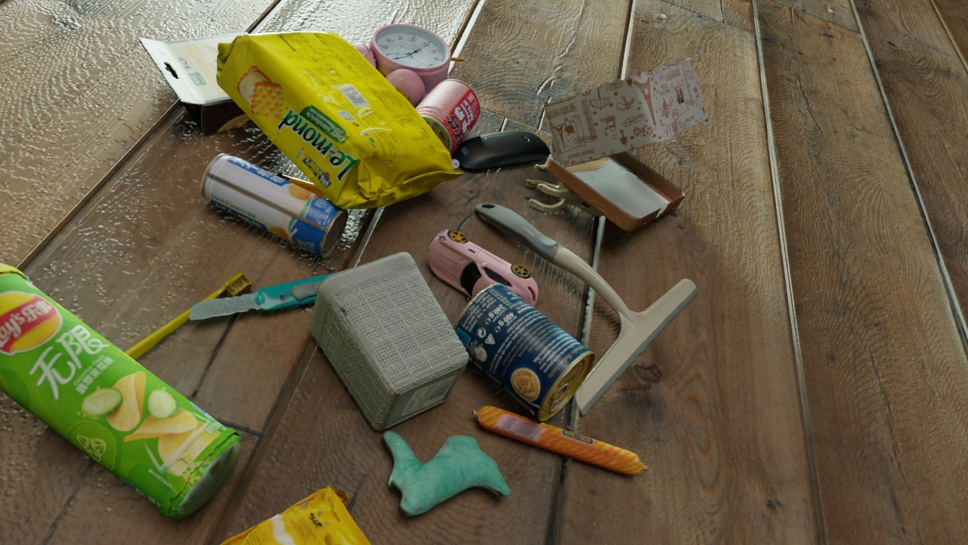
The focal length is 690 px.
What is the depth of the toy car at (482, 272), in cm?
69.0
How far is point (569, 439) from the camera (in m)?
0.602
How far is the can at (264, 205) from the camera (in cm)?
67.9
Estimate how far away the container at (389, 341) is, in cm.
59.1
